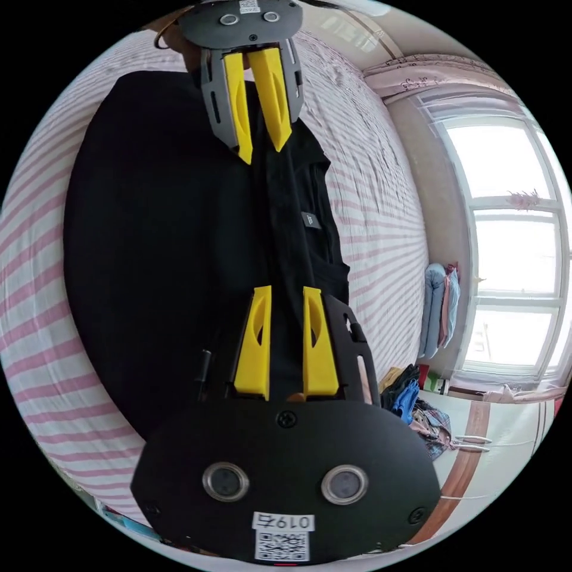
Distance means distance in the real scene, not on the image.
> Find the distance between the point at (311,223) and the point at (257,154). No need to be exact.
Taking depth into account, the point at (311,223) and the point at (257,154) are 12 cm apart.
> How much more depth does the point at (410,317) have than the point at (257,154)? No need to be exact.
Depth-wise, the point at (410,317) exceeds the point at (257,154) by 49 cm.
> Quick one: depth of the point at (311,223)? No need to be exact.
The range from the camera to the point at (311,223) is 24 cm.
